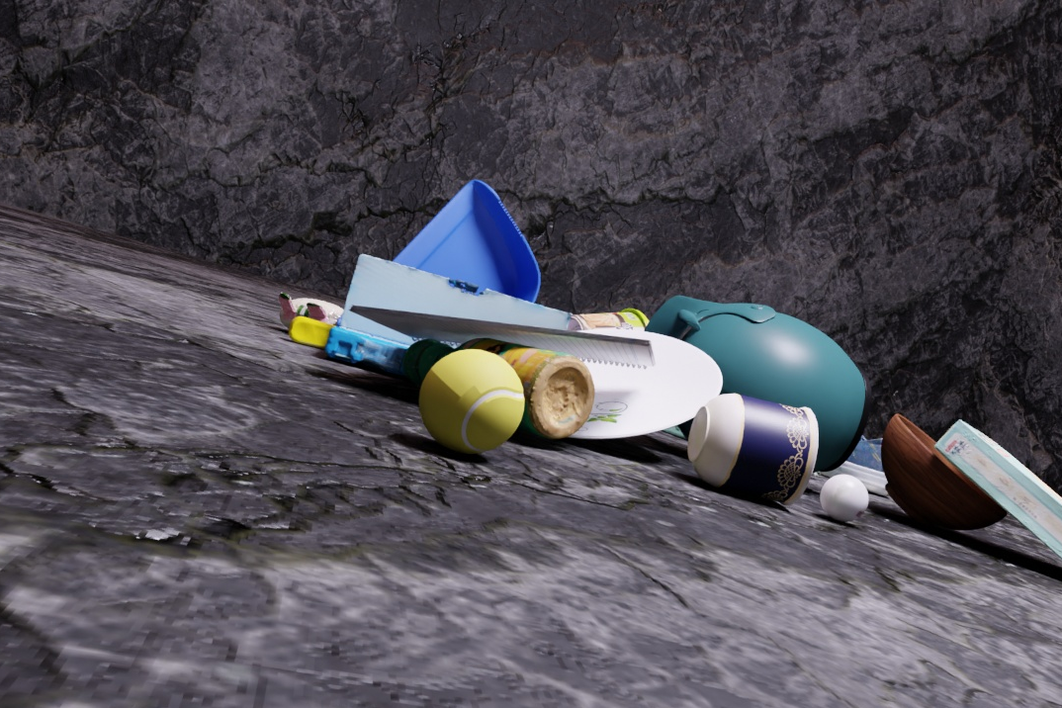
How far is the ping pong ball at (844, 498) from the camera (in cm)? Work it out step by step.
Opposite edges: (819, 498), (869, 498)
Physical span ≈ 4.2 cm
Span in pixels = 869 - 819 = 50 px
Focal length ≈ 910 px
Depth = focal length · physical span / span in pixels = 910 · 4.2 / 50 = 76.4 cm
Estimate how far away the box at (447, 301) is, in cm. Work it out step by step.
Opposite edges: (355, 272), (567, 328)
Physical span ≈ 23.1 cm
Span in pixels = √((567 - 355)² + (328 - 272)²) = 219 px
Depth = focal length · physical span / span in pixels = 910 · 23.1 / 219 = 96.0 cm
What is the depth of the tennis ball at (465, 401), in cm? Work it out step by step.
Opposite edges: (418, 401), (525, 401)
Physical span ≈ 6.7 cm
Span in pixels = 525 - 418 = 107 px
Depth = focal length · physical span / span in pixels = 910 · 6.7 / 107 = 57.0 cm
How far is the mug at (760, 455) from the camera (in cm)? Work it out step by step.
Opposite edges: (688, 435), (816, 460)
Physical span ≈ 11.3 cm
Span in pixels = √((816 - 688)² + (460 - 435)²) = 130 px
Depth = focal length · physical span / span in pixels = 910 · 11.3 / 130 = 79.1 cm
